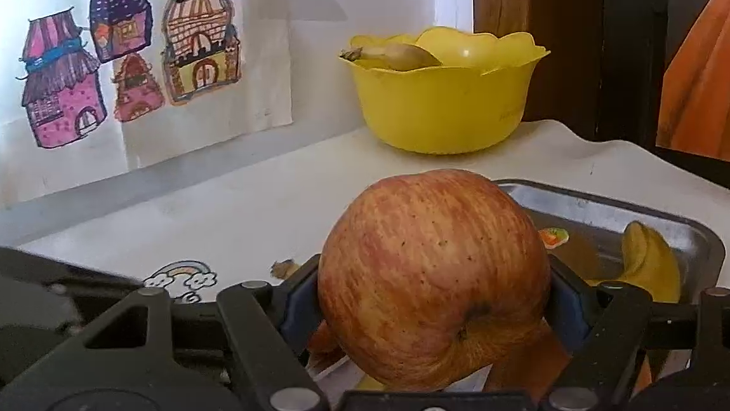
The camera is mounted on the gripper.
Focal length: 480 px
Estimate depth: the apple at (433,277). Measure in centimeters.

9.8 centimetres.

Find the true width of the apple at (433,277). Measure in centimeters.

5.4 centimetres.

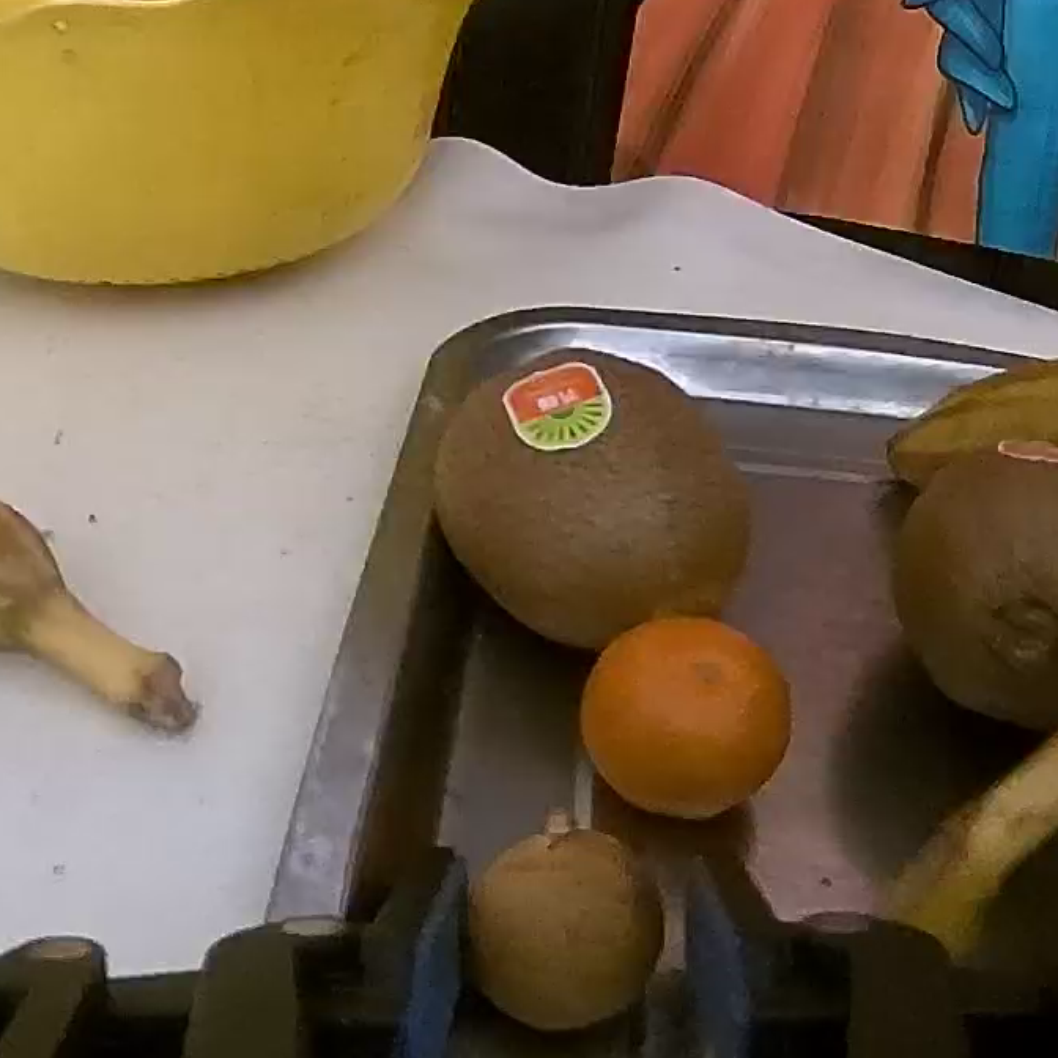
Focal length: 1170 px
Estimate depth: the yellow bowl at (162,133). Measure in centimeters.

26.3 centimetres.

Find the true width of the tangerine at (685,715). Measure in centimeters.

3.4 centimetres.

